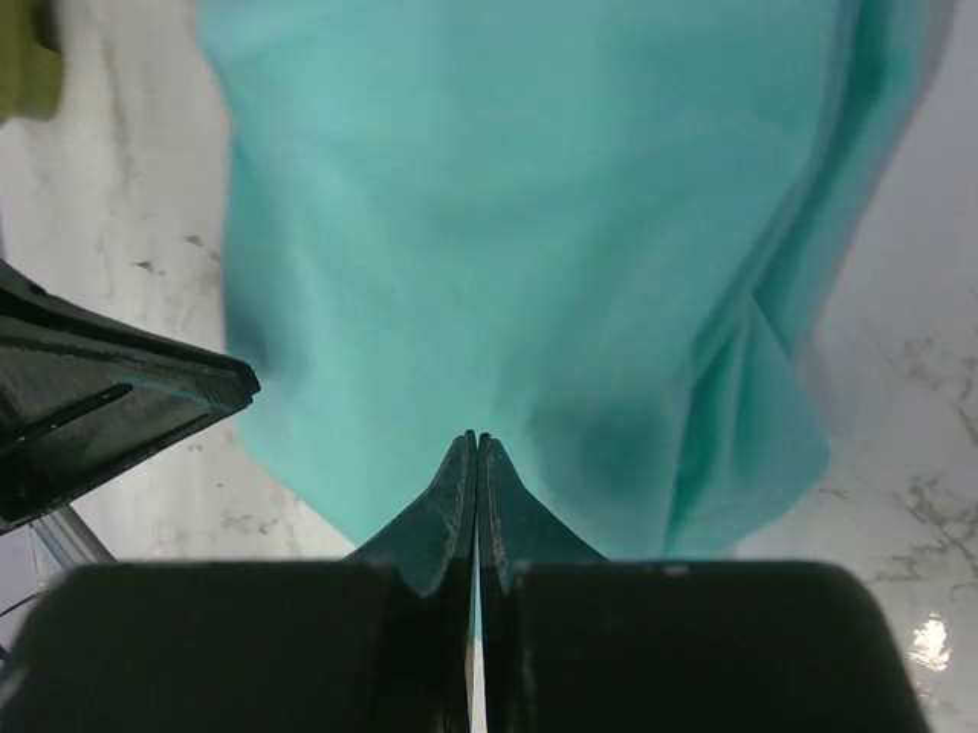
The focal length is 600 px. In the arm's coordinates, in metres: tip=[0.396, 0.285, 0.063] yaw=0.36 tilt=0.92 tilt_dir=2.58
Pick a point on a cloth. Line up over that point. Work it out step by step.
Cloth: pixel (552, 225)
Where the gripper would land: (554, 421)
Error right in the image ≈ 0.001 m
Error up in the image ≈ 0.055 m
Image right, in the arm's axes = (cos(yaw), sin(yaw)) = (cos(0.36), sin(0.36)) = (0.936, 0.352)
Image up, in the arm's axes = (-sin(yaw), cos(yaw)) = (-0.352, 0.936)
Move = error right × image right + error up × image up = 0.001 × (0.936, 0.352) + 0.055 × (-0.352, 0.936) = (-0.018, 0.052) m
New position = tip + move = (0.396, 0.285) + (-0.018, 0.052) = (0.378, 0.337) m
Distance to move = √((-0.018)² + 0.052²) = 0.055 m
Lined up before the move (within 0.02 m)? 0.055 ≥ 0.02, so no
